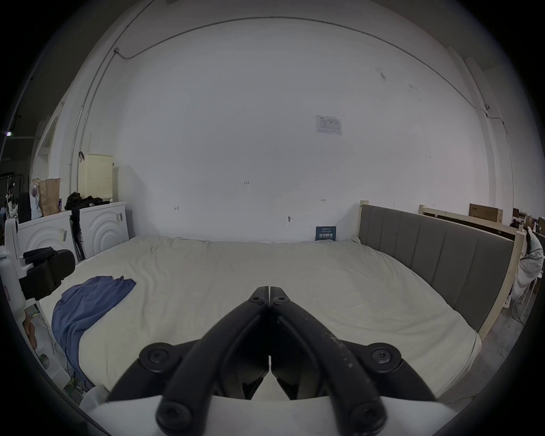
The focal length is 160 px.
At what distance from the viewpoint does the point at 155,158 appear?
1180 mm

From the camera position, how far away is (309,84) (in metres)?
1.068

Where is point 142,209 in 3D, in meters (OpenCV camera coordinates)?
(-1.291, -0.093, 1.256)

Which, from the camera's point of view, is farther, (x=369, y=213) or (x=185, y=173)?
(x=185, y=173)

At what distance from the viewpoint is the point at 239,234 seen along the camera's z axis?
1.281 metres

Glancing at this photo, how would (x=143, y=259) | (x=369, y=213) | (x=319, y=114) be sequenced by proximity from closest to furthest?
(x=143, y=259) < (x=369, y=213) < (x=319, y=114)

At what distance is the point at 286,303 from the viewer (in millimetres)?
84

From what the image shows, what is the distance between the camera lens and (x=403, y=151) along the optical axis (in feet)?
3.764

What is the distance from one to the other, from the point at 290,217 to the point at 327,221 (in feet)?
0.993

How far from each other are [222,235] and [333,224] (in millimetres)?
924

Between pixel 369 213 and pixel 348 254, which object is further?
pixel 369 213

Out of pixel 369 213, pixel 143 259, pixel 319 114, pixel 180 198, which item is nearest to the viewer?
pixel 143 259

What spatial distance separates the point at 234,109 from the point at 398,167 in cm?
157.5

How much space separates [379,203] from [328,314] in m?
1.197

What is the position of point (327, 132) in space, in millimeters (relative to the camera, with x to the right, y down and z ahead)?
(445, -702, 1148)

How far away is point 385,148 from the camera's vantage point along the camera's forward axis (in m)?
1.152

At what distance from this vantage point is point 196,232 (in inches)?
50.47

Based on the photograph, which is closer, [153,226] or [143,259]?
[143,259]

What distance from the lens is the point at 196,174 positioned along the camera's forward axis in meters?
1.208

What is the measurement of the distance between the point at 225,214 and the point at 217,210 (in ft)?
0.255

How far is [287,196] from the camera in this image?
4.051ft

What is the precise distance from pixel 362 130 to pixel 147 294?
1791 millimetres

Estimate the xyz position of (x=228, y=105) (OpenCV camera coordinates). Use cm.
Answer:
(-37.4, -94.8, 111.0)
